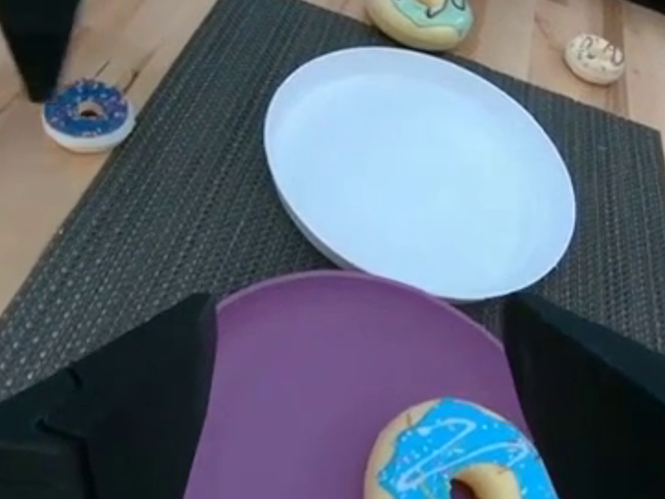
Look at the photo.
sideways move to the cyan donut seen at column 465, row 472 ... right: 52 mm
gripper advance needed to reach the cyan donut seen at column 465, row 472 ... 96 mm
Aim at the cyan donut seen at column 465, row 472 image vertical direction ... down
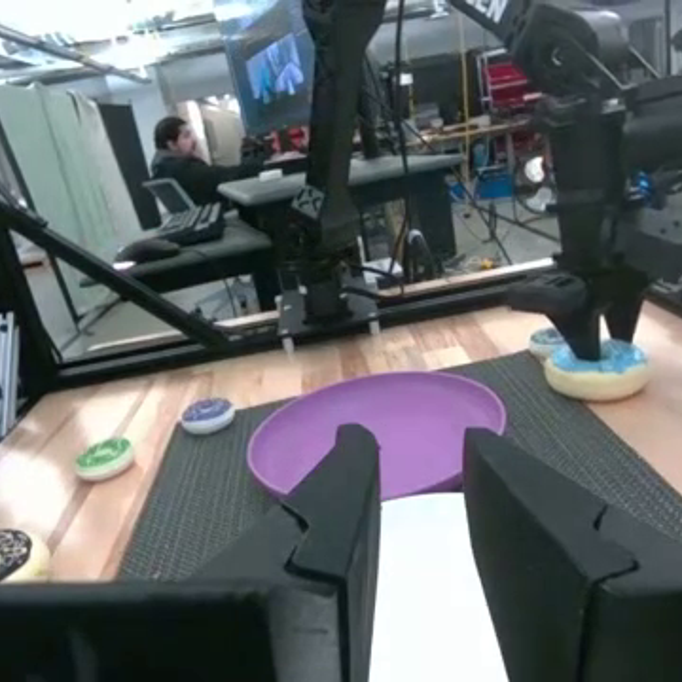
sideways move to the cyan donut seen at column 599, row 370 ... right: 181 mm
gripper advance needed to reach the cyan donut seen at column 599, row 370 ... 367 mm
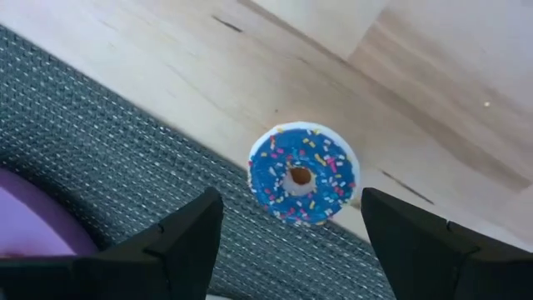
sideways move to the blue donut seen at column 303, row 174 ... right: 5 mm
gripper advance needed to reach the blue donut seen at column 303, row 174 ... 14 mm
